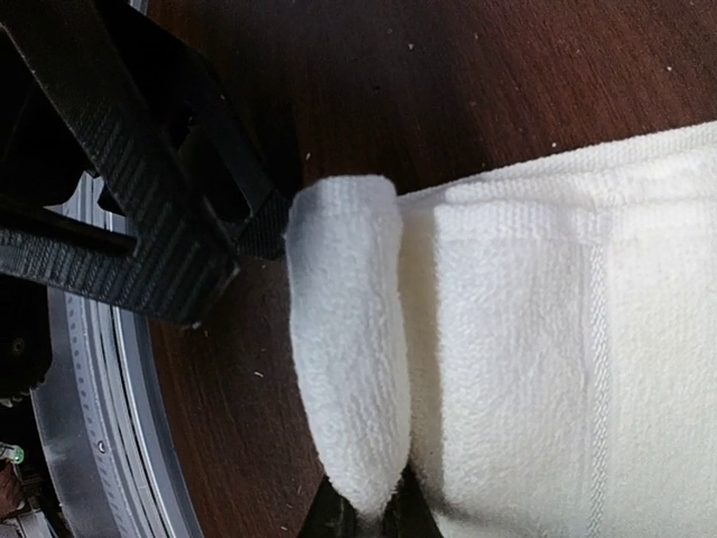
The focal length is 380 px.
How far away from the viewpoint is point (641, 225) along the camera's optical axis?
6.2cm

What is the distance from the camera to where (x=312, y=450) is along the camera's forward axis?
0.373 ft

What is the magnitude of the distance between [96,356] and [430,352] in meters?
0.25

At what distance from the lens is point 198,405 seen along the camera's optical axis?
0.485 feet

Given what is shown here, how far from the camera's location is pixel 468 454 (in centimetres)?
7.8

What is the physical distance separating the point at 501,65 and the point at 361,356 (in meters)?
0.08

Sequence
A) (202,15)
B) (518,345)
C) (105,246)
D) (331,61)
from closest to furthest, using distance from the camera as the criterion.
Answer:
(105,246)
(518,345)
(331,61)
(202,15)

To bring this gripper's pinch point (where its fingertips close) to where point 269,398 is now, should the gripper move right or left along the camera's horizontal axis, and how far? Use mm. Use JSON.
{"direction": "left", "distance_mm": 34}

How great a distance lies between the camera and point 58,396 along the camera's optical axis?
304 millimetres

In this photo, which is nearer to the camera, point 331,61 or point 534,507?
point 534,507

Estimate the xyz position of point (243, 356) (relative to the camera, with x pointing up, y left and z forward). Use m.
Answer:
(-0.033, 0.043, 0.130)

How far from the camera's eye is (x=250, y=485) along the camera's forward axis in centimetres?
13.1

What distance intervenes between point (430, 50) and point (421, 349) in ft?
0.26

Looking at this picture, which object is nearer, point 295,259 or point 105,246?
point 105,246

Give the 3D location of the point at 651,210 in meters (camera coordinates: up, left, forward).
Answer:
(0.011, -0.057, 0.060)

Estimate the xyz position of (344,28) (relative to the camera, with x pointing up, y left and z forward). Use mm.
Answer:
(78, 6, 108)

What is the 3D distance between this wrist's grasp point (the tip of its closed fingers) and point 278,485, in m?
0.05

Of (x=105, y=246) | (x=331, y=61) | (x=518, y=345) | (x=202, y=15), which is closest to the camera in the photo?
(x=105, y=246)

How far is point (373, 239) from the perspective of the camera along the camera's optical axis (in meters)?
0.07

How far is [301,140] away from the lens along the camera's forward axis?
0.381ft

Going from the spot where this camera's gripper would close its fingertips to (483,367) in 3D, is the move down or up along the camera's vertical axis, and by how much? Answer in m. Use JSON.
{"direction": "up", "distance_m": 0.033}

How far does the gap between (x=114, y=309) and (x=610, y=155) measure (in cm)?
24.8

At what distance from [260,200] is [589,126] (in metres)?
0.09

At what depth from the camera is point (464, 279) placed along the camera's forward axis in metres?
0.08

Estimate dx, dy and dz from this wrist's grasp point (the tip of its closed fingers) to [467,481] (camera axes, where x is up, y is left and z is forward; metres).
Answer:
(0.004, -0.023, -0.015)

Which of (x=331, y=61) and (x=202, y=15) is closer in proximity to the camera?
(x=331, y=61)

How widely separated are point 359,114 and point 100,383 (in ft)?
0.82
